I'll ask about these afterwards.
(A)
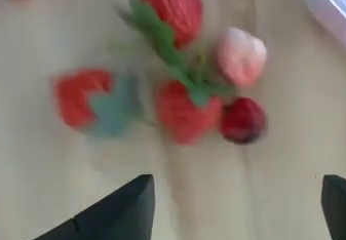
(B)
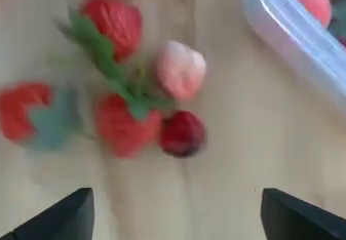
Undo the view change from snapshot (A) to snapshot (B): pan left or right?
left
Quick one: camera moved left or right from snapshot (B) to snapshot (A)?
left
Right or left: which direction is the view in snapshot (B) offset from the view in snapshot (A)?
right
